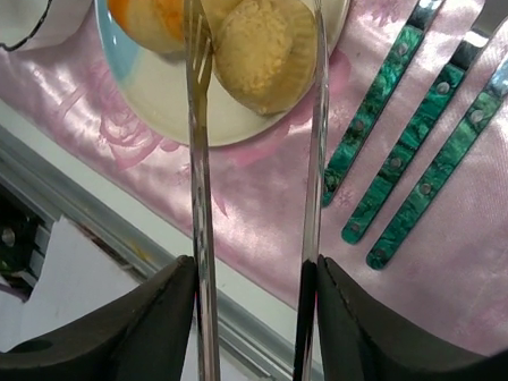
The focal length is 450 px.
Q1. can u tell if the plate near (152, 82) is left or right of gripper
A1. left

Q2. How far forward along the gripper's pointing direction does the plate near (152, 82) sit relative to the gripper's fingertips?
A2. 20.8 cm

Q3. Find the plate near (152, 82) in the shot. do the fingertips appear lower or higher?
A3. lower

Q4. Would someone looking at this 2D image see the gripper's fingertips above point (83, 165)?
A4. no

